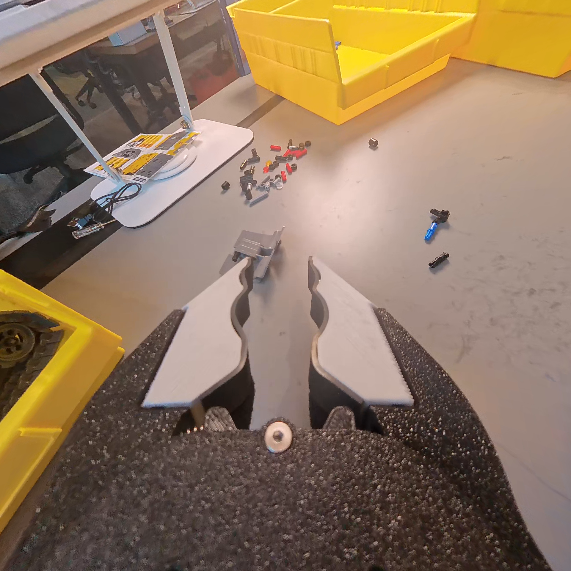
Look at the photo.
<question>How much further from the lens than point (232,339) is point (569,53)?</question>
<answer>17.4 cm</answer>
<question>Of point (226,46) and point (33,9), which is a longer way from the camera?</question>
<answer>point (226,46)</answer>
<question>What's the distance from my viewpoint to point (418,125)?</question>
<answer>28.6 cm</answer>
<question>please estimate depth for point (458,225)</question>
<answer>20.2 cm</answer>
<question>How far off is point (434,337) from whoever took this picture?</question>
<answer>16.0 cm</answer>
